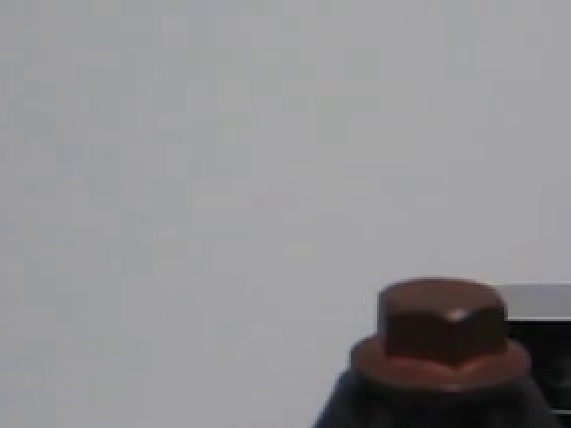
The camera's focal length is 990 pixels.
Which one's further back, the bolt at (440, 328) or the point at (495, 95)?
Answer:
The point at (495, 95), it's more distant.
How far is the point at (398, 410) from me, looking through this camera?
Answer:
Depth: 10.3 centimetres.
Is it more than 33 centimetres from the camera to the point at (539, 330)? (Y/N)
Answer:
N.
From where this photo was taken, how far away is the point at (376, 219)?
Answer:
Roughly 63.0 centimetres.
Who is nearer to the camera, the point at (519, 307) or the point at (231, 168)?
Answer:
The point at (519, 307) is closer.
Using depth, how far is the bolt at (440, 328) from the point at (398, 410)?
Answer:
Roughly 1.0 centimetres in a straight line.
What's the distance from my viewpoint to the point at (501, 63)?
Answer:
Estimated at 58.2 centimetres.
